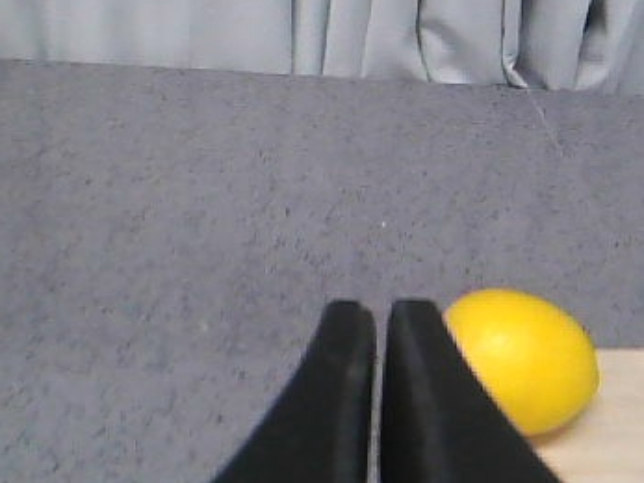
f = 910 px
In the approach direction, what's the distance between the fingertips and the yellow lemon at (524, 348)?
roughly 0.261 meters
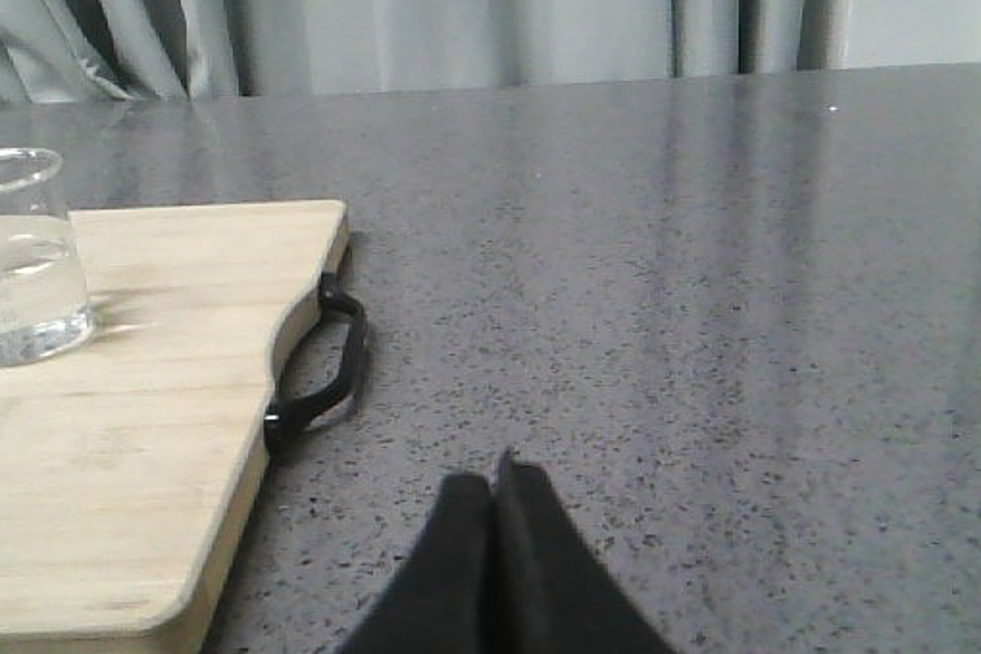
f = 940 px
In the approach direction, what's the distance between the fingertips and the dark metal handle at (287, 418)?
roughly 0.154 meters
